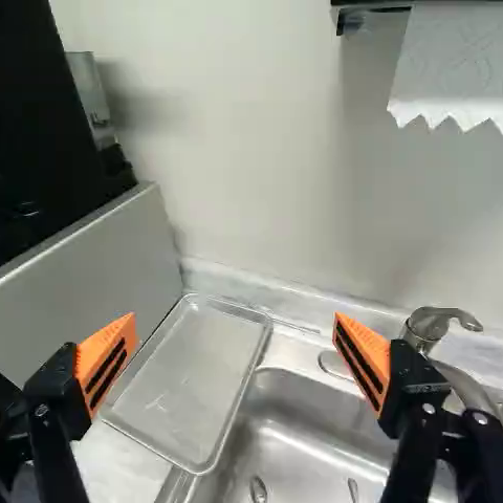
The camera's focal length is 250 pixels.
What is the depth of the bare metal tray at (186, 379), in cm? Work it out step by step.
True size ≈ 32.7 cm
Endpoints: (151, 449), (226, 301)
Apparent size = √((226 − 151)² + (449 − 301)²) = 166 px
Distance = focal length × true size ÷ apparent size = 250 × 32.7 ÷ 166 = 49.2 cm
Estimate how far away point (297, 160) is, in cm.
41.4
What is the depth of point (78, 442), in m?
0.420
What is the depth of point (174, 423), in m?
0.431
